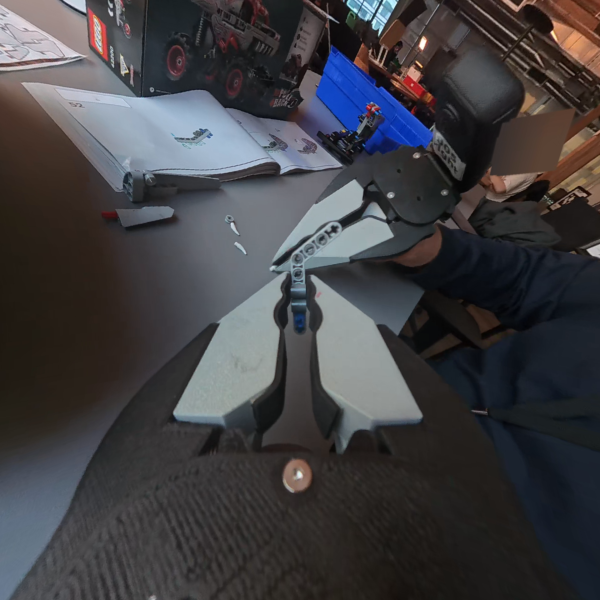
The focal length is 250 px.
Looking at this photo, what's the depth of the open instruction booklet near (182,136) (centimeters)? 25.6 centimeters.
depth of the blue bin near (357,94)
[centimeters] 60.9 centimeters.
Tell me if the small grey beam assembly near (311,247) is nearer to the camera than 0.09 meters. No.
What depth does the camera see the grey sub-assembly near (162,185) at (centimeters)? 20.5 centimeters.
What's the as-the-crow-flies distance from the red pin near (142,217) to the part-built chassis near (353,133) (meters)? 0.493 meters.
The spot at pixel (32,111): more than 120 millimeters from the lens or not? Yes.
